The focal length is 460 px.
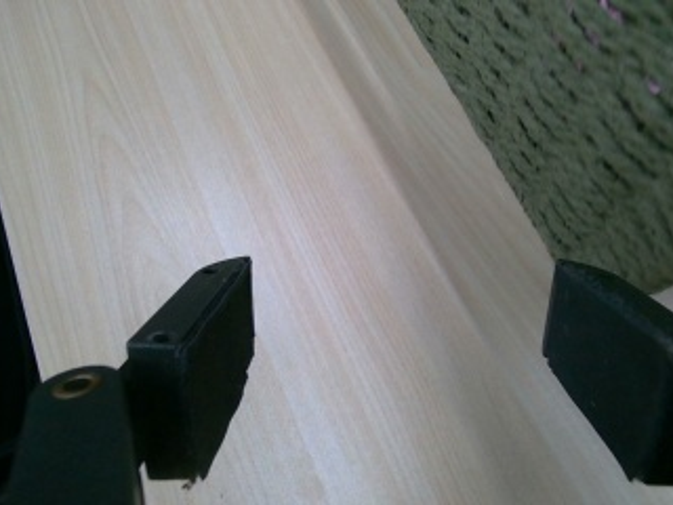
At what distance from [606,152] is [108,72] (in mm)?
254

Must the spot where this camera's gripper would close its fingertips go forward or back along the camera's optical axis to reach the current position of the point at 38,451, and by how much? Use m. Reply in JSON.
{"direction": "back", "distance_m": 0.056}

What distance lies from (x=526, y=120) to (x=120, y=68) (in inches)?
8.62

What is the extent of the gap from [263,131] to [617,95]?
0.158m

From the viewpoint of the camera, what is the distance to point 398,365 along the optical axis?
18.6 cm

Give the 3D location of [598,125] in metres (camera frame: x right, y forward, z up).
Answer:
(0.073, 0.125, 0.036)

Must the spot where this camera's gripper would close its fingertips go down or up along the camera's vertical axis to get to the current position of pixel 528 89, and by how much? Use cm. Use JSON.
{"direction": "up", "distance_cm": 6.1}

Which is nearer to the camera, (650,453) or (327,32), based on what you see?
(650,453)

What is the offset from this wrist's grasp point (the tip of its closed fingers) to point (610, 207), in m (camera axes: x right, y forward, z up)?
(0.070, 0.022, 0.020)

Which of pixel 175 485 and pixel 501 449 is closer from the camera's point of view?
pixel 501 449

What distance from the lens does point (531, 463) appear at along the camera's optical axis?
0.167m

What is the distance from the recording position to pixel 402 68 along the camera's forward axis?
0.220 meters

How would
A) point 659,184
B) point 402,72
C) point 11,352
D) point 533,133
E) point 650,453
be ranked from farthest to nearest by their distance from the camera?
point 11,352 > point 402,72 > point 533,133 > point 659,184 > point 650,453

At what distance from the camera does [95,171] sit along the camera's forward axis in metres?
0.244

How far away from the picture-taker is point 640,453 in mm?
70

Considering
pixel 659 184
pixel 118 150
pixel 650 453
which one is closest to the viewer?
pixel 650 453

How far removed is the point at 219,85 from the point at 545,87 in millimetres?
165

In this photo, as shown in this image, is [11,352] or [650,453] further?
[11,352]

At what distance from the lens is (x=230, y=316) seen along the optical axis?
87mm

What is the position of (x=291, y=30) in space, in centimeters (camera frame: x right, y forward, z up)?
(-2.3, 23.9, 11.6)

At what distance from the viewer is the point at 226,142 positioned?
231mm

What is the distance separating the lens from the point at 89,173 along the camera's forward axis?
0.244 metres

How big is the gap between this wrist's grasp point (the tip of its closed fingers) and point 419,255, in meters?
0.086

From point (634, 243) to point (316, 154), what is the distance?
138 millimetres

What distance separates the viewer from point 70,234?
0.237m

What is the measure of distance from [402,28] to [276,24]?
6.8 cm

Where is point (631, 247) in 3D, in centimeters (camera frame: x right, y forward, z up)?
(8.8, 13.2, 0.2)
